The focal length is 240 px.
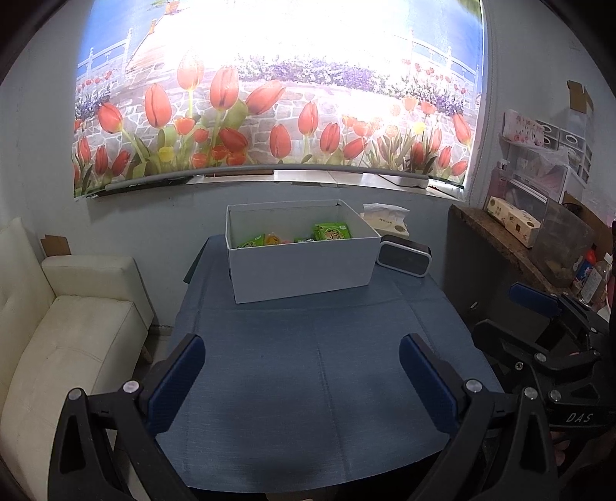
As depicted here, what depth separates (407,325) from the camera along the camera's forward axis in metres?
0.41

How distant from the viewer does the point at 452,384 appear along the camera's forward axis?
0.218 feet

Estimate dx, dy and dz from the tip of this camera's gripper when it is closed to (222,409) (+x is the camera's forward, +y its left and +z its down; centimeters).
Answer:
(13.4, 10.9, 15.8)

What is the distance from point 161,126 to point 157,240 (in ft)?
1.33

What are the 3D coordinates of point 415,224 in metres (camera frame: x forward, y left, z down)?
(0.803, -0.416, -0.155)

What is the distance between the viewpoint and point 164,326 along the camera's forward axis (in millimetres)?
986

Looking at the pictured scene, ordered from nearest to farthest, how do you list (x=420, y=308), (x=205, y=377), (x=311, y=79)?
(x=205, y=377)
(x=420, y=308)
(x=311, y=79)

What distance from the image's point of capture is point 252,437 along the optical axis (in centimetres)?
23.7

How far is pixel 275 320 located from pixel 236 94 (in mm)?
570

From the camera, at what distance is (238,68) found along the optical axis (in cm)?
44.0

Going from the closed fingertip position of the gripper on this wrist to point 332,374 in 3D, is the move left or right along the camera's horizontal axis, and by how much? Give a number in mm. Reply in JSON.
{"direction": "right", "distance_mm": 43}

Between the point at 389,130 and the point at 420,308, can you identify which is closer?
the point at 420,308

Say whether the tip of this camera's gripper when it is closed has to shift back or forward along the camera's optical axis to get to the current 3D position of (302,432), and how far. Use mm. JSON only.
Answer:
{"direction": "forward", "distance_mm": 119}

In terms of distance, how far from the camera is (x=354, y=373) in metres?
0.33

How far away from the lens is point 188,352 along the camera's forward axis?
9.0 centimetres

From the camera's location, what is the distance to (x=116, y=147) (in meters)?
0.47

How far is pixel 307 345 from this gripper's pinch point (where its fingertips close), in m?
0.26

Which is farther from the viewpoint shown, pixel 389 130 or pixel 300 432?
pixel 389 130

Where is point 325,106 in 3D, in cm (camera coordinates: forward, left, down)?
(54.9, -5.9, -44.4)

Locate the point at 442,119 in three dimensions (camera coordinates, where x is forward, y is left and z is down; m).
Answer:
(0.605, -0.486, -0.515)

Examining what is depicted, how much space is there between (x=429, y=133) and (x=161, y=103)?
843 millimetres

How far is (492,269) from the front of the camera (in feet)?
3.26

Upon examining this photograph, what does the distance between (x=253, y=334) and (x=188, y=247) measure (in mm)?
531

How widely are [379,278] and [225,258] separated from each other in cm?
36.8

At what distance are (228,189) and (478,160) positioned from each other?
3.018 ft

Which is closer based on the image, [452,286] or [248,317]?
[248,317]

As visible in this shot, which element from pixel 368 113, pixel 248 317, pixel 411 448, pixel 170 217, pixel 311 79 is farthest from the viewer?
pixel 170 217
